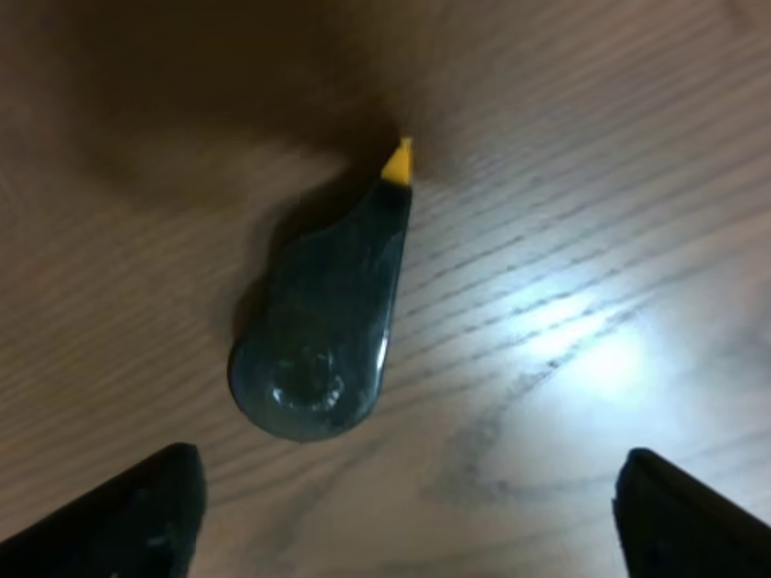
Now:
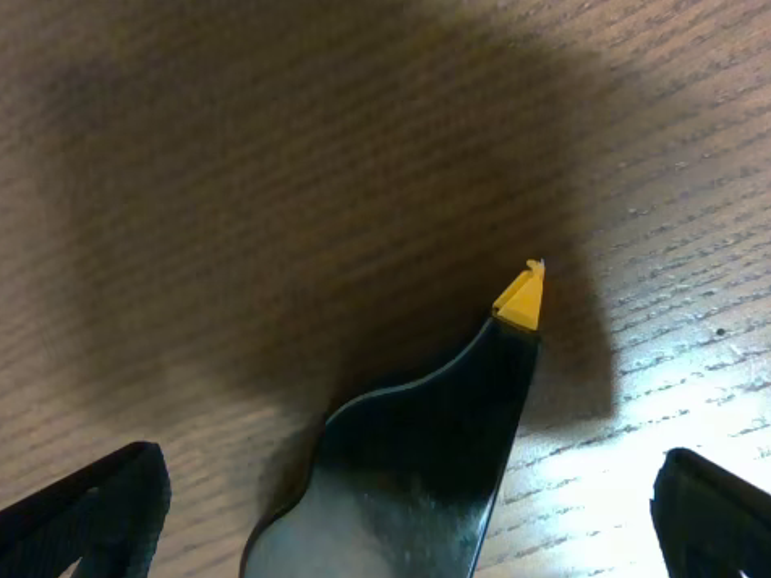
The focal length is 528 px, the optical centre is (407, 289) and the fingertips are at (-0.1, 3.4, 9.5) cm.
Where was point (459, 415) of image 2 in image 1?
[362, 246]
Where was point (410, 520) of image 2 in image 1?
[338, 323]
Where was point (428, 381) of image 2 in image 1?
[339, 225]
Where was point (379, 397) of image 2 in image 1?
[309, 241]
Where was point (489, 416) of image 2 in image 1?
[383, 243]
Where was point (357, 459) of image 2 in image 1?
[297, 281]
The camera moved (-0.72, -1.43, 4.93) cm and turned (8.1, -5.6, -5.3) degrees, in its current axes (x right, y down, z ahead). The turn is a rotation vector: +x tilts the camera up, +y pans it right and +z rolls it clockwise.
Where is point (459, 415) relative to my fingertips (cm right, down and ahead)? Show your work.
In image 1: (362, 246)
Lens distortion: small
Without the rotation = (362, 246) rotated by (-8.1, 5.6, 5.3) degrees = (414, 319)
Shift in y = 319 - 415 = -96 px
Pixels from centre = 319 - 289 = 30 px
Depth = (focal length * move down - pixels from centre * move ahead) / shift = (528 * (-1.43) - 30 * 4.93) / (-96) = (-755.04 - 147.9) / (-96) = -902.94 / (-96) = 9.4 cm
Right of the camera = (x - centre x) * depth / focal length = (459 - 407) * 9.4 / 528 = 0.9 cm
Down from the camera = (y - centre y) * depth / focal length = (415 - 289) * 9.4 / 528 = 2.2 cm
Offset = (right, down, depth) - fingertips = (0.9, 2.2, 9.4) - (-0.1, 3.4, 9.5) = (1.0, -1.2, -0.1) cm
Between the fingers? maybe
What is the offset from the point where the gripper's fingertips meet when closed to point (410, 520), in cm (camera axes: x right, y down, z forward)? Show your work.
In image 1: (338, 323)
Lens distortion: small
Without the rotation = (338, 323) rotated by (-8.1, 5.6, 5.3) degrees = (383, 394)
Shift in y = 394 - 520 = -126 px
Pixels from centre = 394 - 289 = 105 px
Depth = (focal length * move down - pixels from centre * move ahead) / shift = (528 * (-1.43) - 105 * 4.93) / (-126) = (-755.04 - 517.65) / (-126) = -1272.69 / (-126) = 10.1 cm
Right of the camera = (x - centre x) * depth / focal length = (410 - 407) * 10.1 / 528 = 0.1 cm
Down from the camera = (y - centre y) * depth / focal length = (520 - 289) * 10.1 / 528 = 4.4 cm
Offset = (right, down, depth) - fingertips = (0.1, 4.4, 10.1) - (-0.1, 3.4, 9.5) = (0.2, 1.0, 0.6) cm
Between the fingers? maybe
